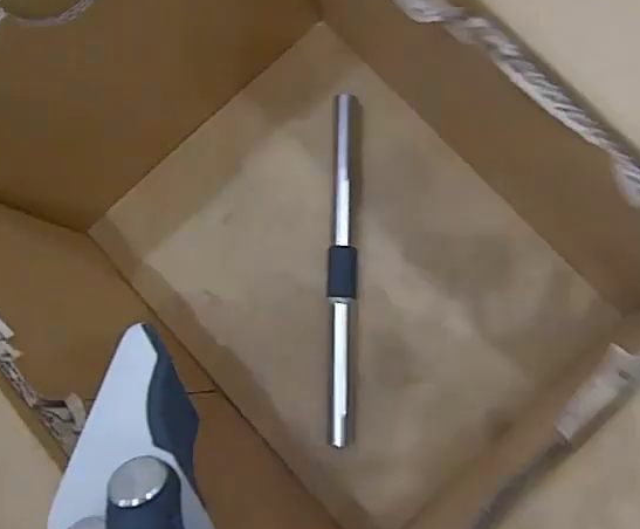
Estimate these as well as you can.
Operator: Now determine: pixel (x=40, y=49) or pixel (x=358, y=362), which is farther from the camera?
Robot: Pixel (x=358, y=362)
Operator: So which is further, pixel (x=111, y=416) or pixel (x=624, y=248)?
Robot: Pixel (x=624, y=248)
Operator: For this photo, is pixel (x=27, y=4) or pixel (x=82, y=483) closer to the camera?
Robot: Pixel (x=82, y=483)
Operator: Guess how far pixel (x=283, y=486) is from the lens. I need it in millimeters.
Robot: Approx. 343 mm
